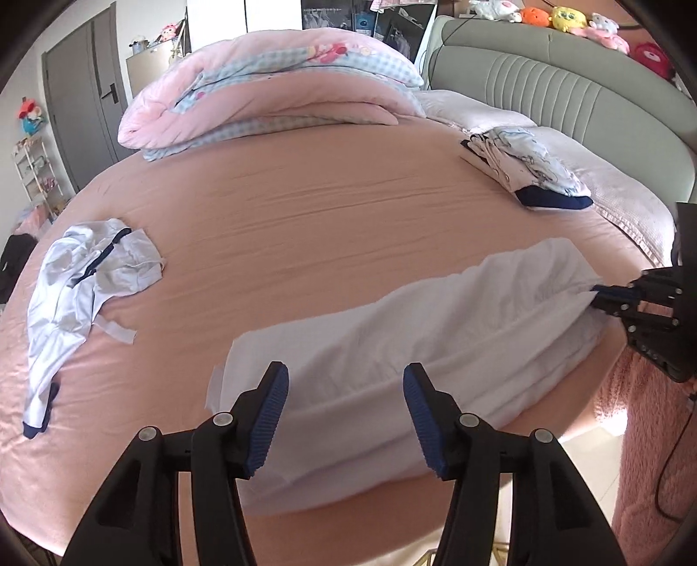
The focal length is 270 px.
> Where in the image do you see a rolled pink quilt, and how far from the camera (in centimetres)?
[270, 87], 52.7 centimetres
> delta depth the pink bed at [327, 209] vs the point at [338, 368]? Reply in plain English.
by 17.9 centimetres
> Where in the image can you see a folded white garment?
[392, 330]
